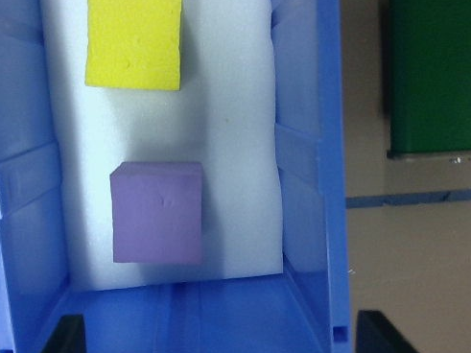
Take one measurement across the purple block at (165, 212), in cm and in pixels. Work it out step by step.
Actual size ≈ 5.7 cm
Edge pixels: (113, 212), (202, 213)
Size in the image = √((202 - 113)² + (213 - 212)²) = 89 px
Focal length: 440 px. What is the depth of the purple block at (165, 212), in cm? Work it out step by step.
Depth = focal length × actual size / size in the image = 440 × 5.7 / 89 = 28.2 cm
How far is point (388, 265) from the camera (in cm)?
38.7
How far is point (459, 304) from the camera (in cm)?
39.1
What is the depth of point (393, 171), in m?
0.375
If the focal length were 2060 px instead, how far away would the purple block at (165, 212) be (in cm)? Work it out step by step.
Depth = focal length × actual size / size in the image = 2060 × 5.7 / 89 = 131.9 cm
